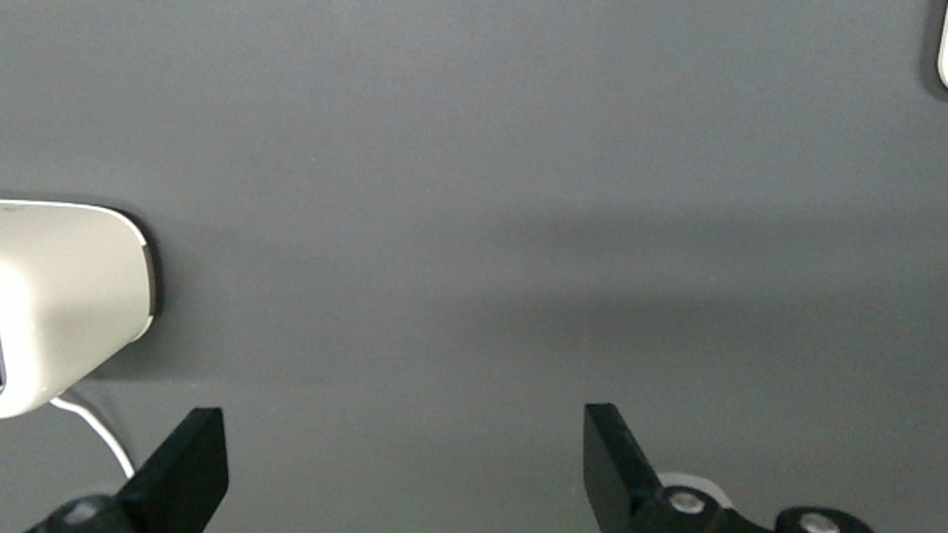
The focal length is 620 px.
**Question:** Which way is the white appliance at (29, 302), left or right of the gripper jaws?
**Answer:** Left.

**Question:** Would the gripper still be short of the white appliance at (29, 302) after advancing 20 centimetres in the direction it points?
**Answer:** Yep.

